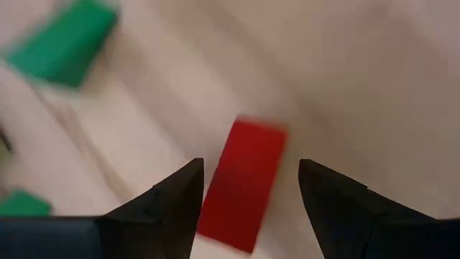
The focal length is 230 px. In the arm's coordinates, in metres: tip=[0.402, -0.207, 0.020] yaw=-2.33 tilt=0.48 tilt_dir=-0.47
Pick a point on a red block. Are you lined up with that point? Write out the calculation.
Red block: pixel (235, 203)
Where the gripper would land: (254, 171)
Offset right in the image ≈ -0.009 m
Offset up in the image ≈ -0.015 m
Image right, in the arm's axes = (cos(yaw), sin(yaw)) = (cos(-2.33), sin(-2.33)) = (-0.688, -0.725)
Image up, in the arm's axes = (-sin(yaw), cos(yaw)) = (0.725, -0.688)
Move = offset right × image right + offset up × image up = -0.009 × (-0.688, -0.725) + (-0.015) × (0.725, -0.688) = (-0.005, 0.017) m
Goal = tip + move = (0.402, -0.207) + (-0.005, 0.017) = (0.397, -0.190) m
Distance to move = √((-0.005)² + 0.017²) = 0.018 m
Lined up (within 0.02 m)? 0.018 < 0.02, so yes
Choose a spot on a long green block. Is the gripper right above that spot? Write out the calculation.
Long green block: pixel (53, 57)
Where the gripper would land: (254, 171)
Offset right in the image ≈ -0.115 m
Offset up in the image ≈ 0.065 m
Image right, in the arm's axes = (cos(yaw), sin(yaw)) = (cos(-2.33), sin(-2.33)) = (-0.688, -0.725)
Image up, in the arm's axes = (-sin(yaw), cos(yaw)) = (0.725, -0.688)
Move = offset right × image right + offset up × image up = -0.115 × (-0.688, -0.725) + 0.065 × (0.725, -0.688) = (0.126, 0.039) m
Goal = tip + move = (0.402, -0.207) + (0.126, 0.039) = (0.528, -0.168) m
Distance to move = √(0.126² + 0.039²) = 0.132 m
Lined up (within 0.02 m)? 0.132 ≥ 0.02, so no
